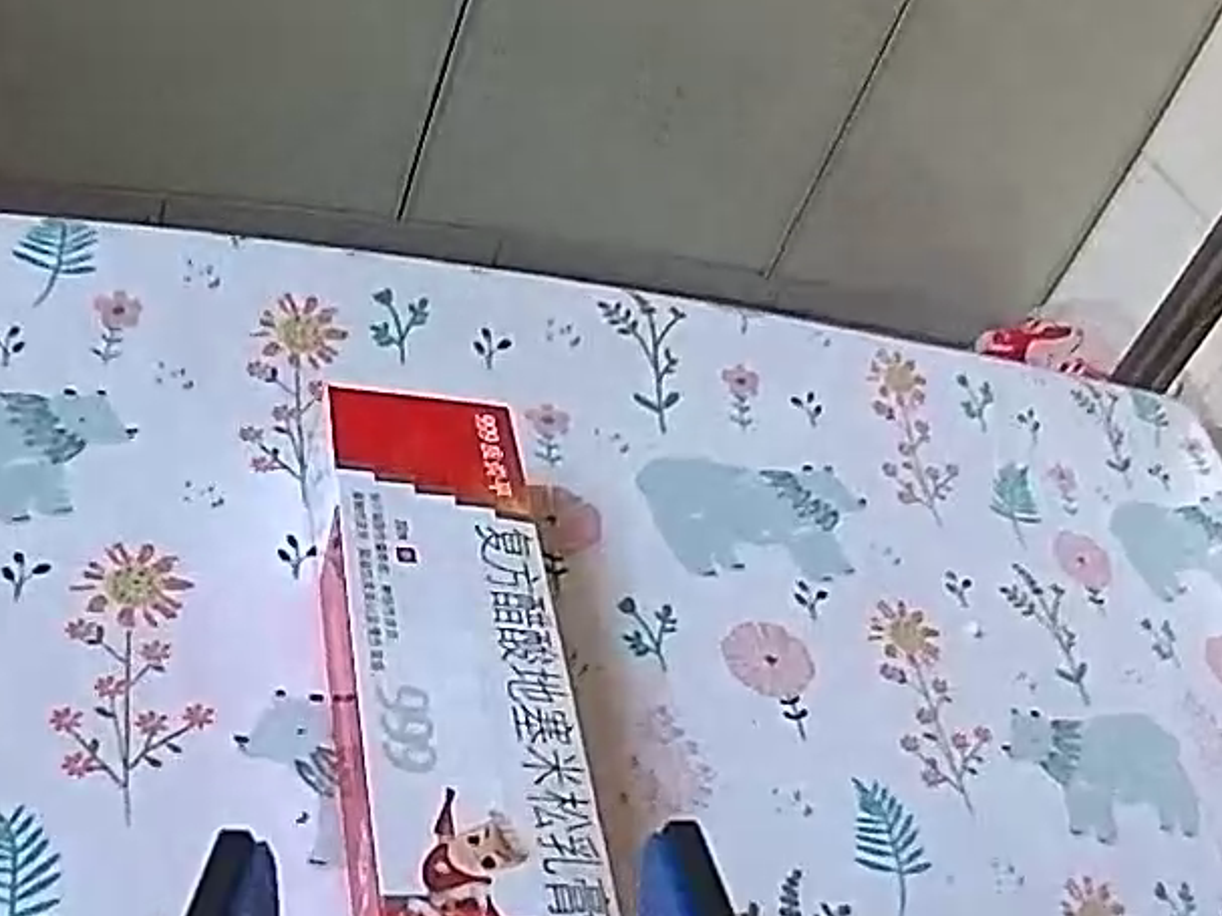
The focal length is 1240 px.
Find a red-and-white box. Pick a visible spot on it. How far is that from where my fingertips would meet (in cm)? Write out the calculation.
Where the fingertips would meet: pixel (462, 877), depth ≈ 13.1 cm
Red-and-white box: pixel (470, 806), depth ≈ 19.7 cm
Ahead = object depth - fingertip depth = 19.7 - 13.1 = 6.6 cm
Right of the fingertips ≈ 0.1 cm
Down from the fingertips ≈ 0.6 cm
Distance = sqrt(ahead^2 + right^2 + down^2) = sqrt(6.6^2 + 0.1^2 + 0.6^2) = 6.6 cm
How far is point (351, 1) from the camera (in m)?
0.927
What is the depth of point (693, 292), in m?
1.245
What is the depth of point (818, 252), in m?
1.225
